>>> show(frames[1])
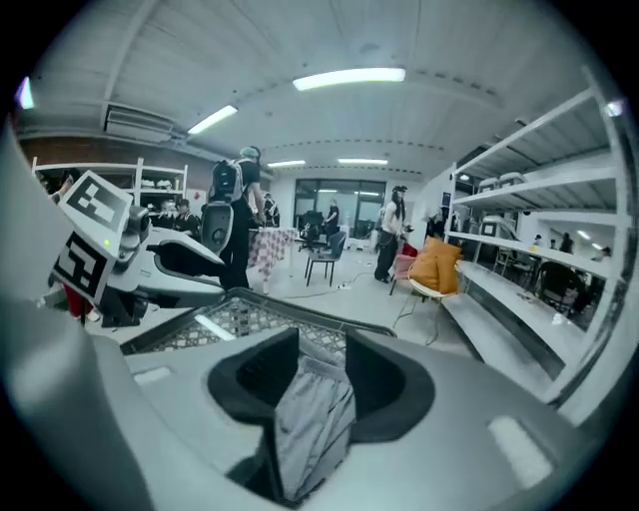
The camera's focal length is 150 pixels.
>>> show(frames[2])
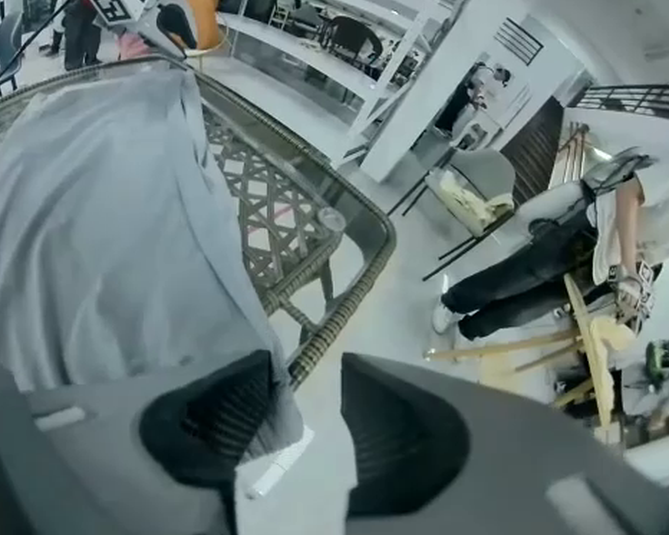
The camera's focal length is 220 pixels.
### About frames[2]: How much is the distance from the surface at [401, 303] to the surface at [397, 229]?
57 cm

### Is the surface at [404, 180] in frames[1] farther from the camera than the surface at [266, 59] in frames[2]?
Yes

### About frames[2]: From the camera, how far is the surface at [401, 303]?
127 cm

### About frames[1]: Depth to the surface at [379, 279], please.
271 cm

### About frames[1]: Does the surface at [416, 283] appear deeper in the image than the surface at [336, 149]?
No

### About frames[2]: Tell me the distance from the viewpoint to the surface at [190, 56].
79 cm

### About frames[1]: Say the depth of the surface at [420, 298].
204 cm

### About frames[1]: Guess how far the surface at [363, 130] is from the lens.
255 cm

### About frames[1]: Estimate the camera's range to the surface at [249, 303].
53 cm

